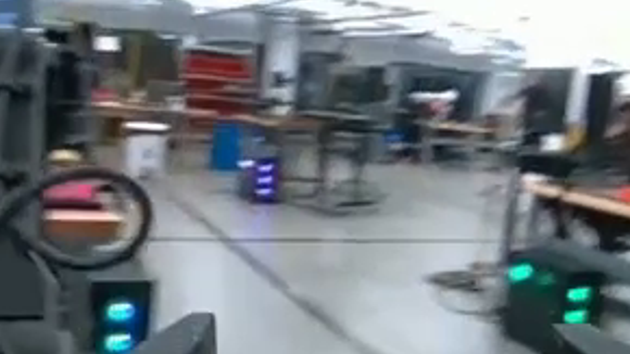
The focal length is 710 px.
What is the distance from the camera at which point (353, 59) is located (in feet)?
19.245

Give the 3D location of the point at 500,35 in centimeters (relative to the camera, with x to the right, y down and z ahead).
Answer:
(145.8, -109.7, 558.2)

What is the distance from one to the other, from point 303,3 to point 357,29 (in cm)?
48.4

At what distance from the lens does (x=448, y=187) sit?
19.874 ft

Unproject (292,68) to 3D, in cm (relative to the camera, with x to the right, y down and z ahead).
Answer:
(-18.4, -88.5, 587.5)

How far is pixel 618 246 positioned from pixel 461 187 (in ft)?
7.810

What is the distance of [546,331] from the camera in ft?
11.473

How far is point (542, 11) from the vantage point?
211.99 inches

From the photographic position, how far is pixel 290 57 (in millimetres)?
5855

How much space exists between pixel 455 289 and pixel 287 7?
2684mm

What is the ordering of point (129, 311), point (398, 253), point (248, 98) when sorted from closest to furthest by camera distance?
point (129, 311), point (398, 253), point (248, 98)

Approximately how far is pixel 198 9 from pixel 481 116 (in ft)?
7.983

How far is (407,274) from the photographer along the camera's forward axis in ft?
15.654

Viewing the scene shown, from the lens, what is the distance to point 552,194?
365.9 centimetres

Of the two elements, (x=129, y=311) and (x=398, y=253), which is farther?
(x=398, y=253)

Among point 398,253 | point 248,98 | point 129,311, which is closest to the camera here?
point 129,311

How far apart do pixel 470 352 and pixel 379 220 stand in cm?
269.5

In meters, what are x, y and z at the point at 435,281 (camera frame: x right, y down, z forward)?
(0.816, 0.707, 4.712)

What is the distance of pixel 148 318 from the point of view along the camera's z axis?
2608 millimetres

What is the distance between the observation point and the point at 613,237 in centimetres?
367.6

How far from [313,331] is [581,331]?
350.6cm

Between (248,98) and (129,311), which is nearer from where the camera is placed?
(129,311)
